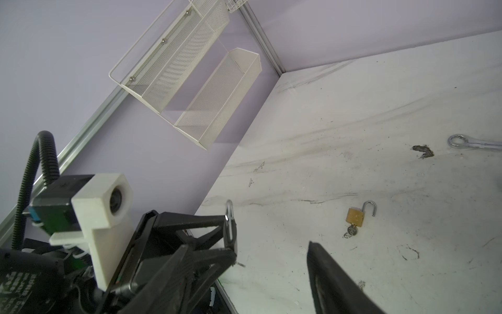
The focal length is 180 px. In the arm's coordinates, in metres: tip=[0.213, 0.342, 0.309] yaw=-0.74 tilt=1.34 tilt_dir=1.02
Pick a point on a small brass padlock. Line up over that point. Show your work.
Small brass padlock: pixel (355, 217)
Spot straight below the gripper: (372, 310)
Offset right in the picture ≈ 0.031 m, after correcting for the viewing angle (in raw pixels, the point is left of the landing spot)
Offset up in the picture ≈ 0.118 m
Picture right, in the arm's axes = (cos(yaw), sin(yaw)) = (cos(-0.74), sin(-0.74)) = (0.738, -0.674)
Picture up, in the arm's axes = (-sin(yaw), cos(yaw)) = (0.674, 0.738)
Move = offset right × picture right + offset up × picture up = 0.031 × (0.738, -0.674) + 0.118 × (0.674, 0.738) = (0.102, 0.066) m
Goal = tip + move = (0.213, 0.342) + (0.102, 0.066) = (0.315, 0.408) m
Distance to move = √(0.102² + 0.066²) = 0.121 m
Lined up to begin with (within 0.02 m)? 0.121 ≥ 0.02, so no
